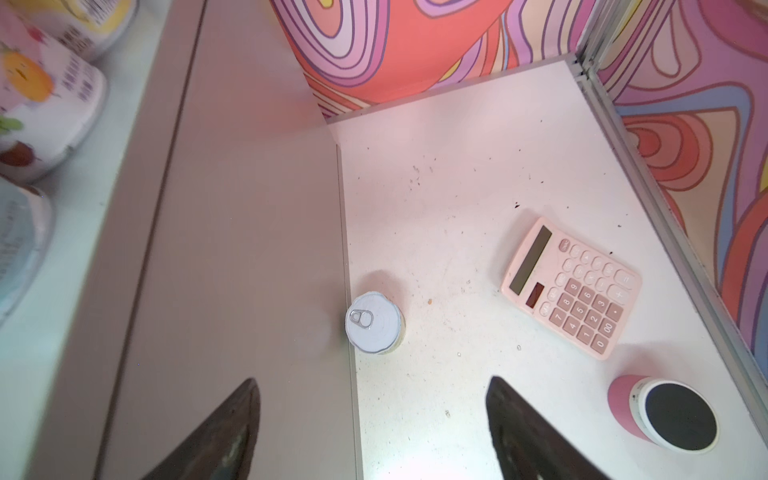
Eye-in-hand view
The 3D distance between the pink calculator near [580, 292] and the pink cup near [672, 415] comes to 13.0 centimeters.
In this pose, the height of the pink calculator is 4.0 centimeters.
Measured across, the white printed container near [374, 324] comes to 8.0 centimeters.
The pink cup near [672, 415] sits 26.1 centimeters from the camera.
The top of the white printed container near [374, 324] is 6.1 centimeters above the shelf.
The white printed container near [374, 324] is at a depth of 35.4 centimeters.
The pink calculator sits 34.6 centimeters from the camera.
